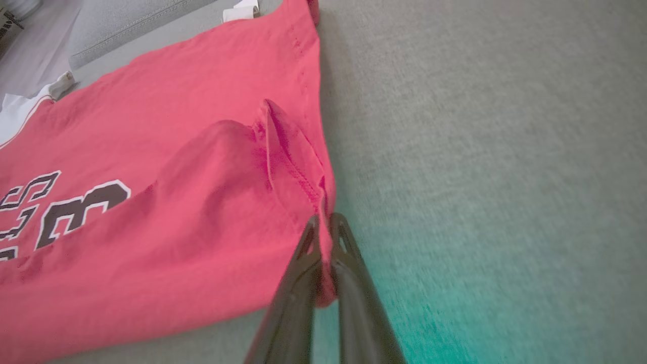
Input: Looking at this photo, is the spot at <205, 314> or the spot at <221, 90> farther from where the picture was taken?
Output: The spot at <221, 90>
Input: What depth would a depth sensor at the camera report for the spot at <476, 325>? (Unit: cm) Roughly is fine.
Output: Approx. 10 cm
Input: Work out how far the spot at <221, 90> is from the spot at <151, 12>. (Unit: cm) Roughly is fine.
Output: Approx. 40 cm
Input: depth of the spot at <274, 187>
(Unit: cm) Roughly is fine.
Output: Approx. 12 cm
Input: What's the range from the camera to the spot at <242, 201>? (Unit: cm) Roughly is fine.
Output: Approx. 12 cm
